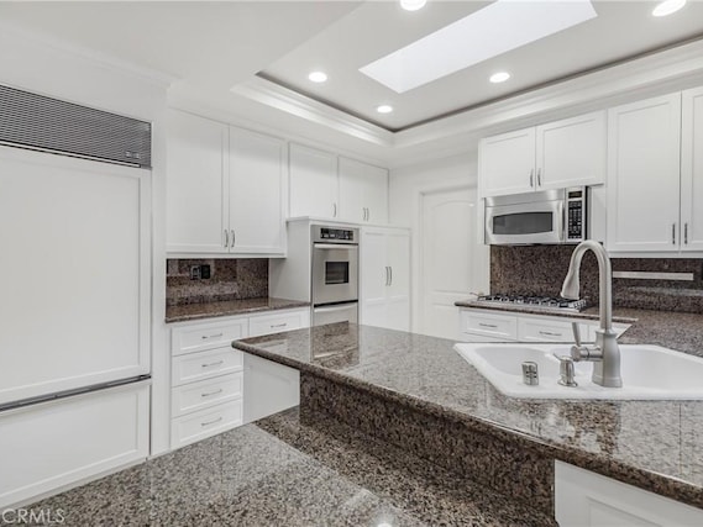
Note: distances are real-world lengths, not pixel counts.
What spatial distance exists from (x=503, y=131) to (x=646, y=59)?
1.02 meters

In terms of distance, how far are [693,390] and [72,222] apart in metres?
2.55

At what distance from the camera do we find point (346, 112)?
3.33 metres

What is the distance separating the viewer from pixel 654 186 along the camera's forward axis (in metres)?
2.53

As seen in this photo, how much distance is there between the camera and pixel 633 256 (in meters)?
2.61

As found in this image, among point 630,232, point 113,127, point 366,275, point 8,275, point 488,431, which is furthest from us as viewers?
point 366,275

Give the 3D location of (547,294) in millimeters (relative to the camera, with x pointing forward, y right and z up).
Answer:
(3261, 1677, -263)

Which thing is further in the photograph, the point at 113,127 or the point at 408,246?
the point at 408,246

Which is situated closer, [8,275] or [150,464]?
[150,464]

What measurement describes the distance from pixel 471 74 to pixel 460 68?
0.41ft

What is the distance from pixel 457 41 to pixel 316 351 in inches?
90.7

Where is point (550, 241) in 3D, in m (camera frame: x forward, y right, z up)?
(2.86, 1.49, 0.17)

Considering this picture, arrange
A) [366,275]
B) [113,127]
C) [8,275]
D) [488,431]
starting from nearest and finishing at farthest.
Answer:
[488,431]
[8,275]
[113,127]
[366,275]

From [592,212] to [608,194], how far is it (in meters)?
0.16

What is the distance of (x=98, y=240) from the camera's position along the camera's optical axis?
202cm

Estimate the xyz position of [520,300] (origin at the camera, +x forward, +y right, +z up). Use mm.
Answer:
(3037, 1346, -295)

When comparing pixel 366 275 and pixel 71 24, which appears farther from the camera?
pixel 366 275

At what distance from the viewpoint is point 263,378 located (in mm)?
1464

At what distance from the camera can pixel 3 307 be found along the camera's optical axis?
5.69 ft

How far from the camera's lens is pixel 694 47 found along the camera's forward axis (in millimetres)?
2271

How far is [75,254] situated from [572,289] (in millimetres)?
2227

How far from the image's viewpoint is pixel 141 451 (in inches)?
87.1

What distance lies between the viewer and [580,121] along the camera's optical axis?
2817mm
